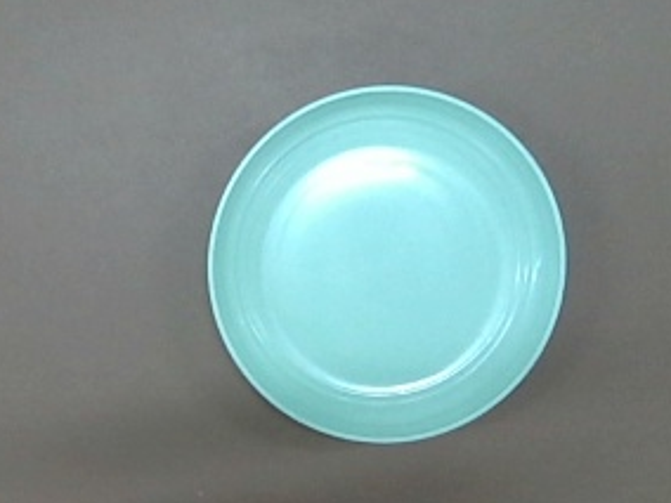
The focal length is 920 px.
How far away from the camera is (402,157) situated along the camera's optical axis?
20.82 inches

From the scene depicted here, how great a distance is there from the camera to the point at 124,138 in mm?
525

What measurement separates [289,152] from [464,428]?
19.1 cm

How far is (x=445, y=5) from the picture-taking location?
53.5cm

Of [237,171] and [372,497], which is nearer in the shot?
[237,171]

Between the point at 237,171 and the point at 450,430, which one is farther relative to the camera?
the point at 450,430

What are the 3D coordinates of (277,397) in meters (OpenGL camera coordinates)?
(-0.033, -0.084, -0.516)

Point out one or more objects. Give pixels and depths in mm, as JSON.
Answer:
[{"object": "green plate", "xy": [386, 263], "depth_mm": 532}]

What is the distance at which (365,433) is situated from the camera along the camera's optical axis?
0.520 m

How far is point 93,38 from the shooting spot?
0.522 metres

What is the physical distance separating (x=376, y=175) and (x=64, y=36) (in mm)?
194

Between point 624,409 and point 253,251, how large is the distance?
237mm

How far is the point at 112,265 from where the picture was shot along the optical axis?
527 mm

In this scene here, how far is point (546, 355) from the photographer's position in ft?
1.794

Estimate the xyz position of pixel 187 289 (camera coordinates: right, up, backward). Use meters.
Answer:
(-0.087, -0.022, -0.531)

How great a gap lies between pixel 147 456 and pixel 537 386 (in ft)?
0.769

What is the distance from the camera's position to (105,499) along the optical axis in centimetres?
53.1
